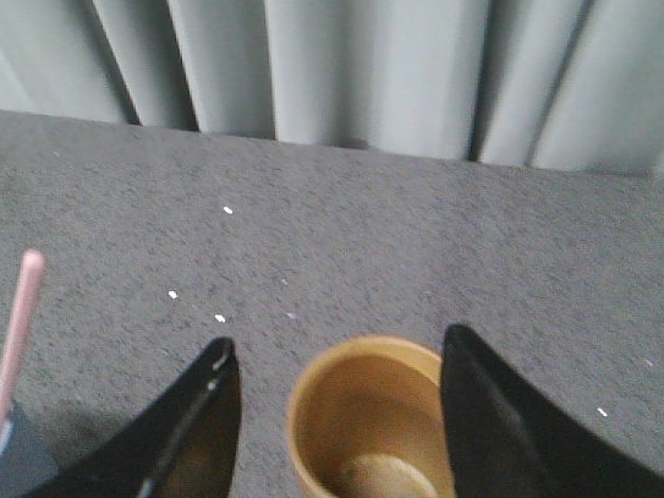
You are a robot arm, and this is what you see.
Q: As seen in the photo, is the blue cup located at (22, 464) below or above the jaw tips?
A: In the photo, the blue cup located at (22, 464) is below the jaw tips.
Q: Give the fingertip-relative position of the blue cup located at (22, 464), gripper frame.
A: I'd say 0.150 m left, 0.139 m down and 0.125 m forward.
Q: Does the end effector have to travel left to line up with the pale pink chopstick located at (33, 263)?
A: Yes.
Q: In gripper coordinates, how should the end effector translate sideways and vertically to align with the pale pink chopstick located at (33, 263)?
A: The in-plane displacement from the gripper axis to the pale pink chopstick located at (33, 263) amounts to 0.111 m left and 0.022 m down.
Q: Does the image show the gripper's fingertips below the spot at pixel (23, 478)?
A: No.
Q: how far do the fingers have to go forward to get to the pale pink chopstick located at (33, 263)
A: Approx. 0.097 m.
